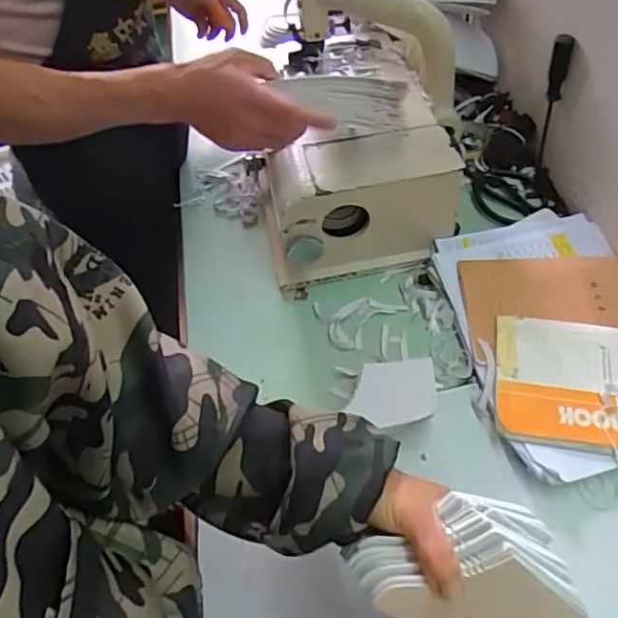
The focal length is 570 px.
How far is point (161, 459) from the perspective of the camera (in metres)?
0.411

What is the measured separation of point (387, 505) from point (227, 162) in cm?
63.1

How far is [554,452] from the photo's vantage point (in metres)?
0.558

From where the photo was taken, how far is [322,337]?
695 millimetres

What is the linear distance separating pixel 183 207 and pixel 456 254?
404 mm

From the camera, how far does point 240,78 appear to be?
54.5 cm

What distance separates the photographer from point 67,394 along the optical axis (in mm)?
362

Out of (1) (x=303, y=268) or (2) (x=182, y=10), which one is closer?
(1) (x=303, y=268)

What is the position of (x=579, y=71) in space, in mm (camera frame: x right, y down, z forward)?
(342, -300, 662)

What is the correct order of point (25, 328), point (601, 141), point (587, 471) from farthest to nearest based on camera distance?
point (601, 141)
point (587, 471)
point (25, 328)

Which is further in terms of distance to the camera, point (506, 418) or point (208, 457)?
point (506, 418)

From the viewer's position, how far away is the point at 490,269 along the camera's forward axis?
2.246ft

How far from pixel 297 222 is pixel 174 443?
32.8 cm

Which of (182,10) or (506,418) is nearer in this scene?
(506,418)

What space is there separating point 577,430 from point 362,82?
1.396 ft

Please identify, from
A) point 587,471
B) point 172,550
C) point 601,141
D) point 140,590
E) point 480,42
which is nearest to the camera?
point 140,590

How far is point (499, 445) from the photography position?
0.580 metres

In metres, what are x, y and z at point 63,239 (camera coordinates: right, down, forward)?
(-0.160, -0.048, 0.390)

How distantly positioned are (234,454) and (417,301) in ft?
1.186

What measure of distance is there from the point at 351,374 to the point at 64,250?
0.358 metres

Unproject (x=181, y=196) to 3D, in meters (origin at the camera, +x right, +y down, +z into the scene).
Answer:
(-0.185, -0.170, 0.850)

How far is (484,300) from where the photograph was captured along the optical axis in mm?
661

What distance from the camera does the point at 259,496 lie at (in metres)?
0.427
